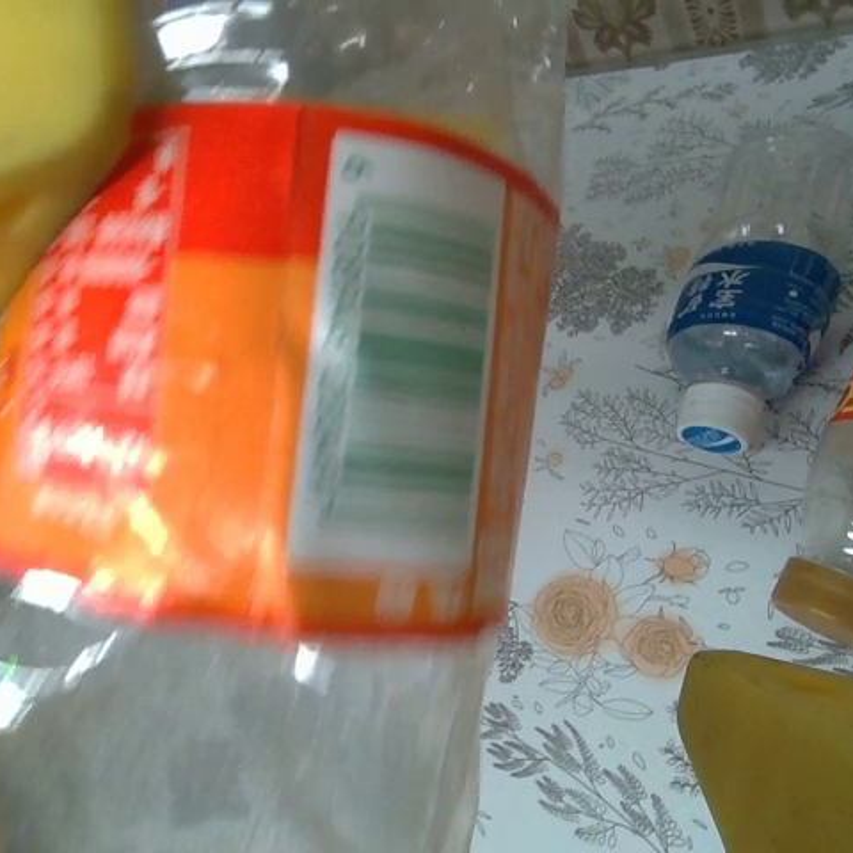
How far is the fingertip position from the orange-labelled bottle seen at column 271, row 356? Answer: 2.3 inches.
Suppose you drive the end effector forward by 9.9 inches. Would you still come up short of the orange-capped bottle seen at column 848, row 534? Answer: No.
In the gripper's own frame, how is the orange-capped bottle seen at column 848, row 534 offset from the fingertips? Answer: Right by 7.5 inches, then down by 2.8 inches, then forward by 5.5 inches.
